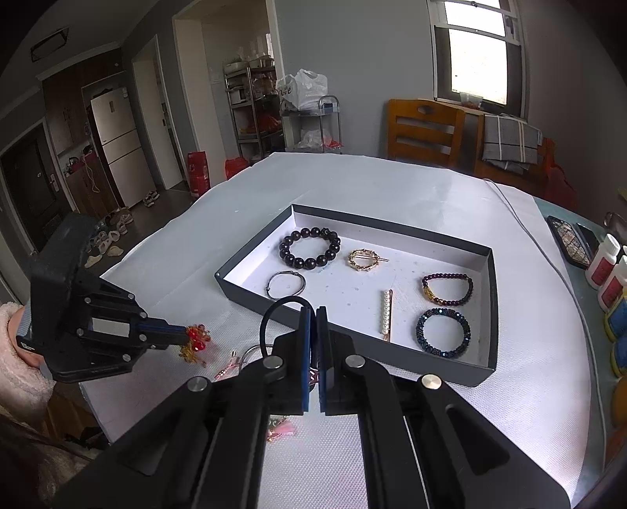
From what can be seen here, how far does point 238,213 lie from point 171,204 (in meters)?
2.525

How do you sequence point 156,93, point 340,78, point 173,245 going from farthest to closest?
point 156,93 → point 340,78 → point 173,245

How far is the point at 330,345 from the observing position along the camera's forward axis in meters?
0.089

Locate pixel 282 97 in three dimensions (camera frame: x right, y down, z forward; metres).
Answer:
(-0.161, -0.902, 1.141)

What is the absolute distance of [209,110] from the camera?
195.9 cm

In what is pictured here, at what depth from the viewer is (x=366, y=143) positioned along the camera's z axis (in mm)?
1271

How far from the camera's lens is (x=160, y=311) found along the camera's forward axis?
273 millimetres

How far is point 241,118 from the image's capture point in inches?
88.78

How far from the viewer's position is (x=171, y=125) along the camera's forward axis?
79.46 inches

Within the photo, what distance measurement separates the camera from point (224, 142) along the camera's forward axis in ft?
7.497

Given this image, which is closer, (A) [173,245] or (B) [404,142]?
(A) [173,245]

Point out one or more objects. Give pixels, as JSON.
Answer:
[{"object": "dark flat case", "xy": [569, 239]}, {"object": "black cord bracelet", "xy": [274, 313]}]

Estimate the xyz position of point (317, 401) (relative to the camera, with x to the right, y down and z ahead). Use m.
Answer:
(0.005, 0.123, 0.180)

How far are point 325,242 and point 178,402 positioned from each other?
0.299 m

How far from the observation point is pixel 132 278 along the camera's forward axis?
0.331 metres

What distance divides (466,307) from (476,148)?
1.051m

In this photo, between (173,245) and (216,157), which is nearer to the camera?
(173,245)
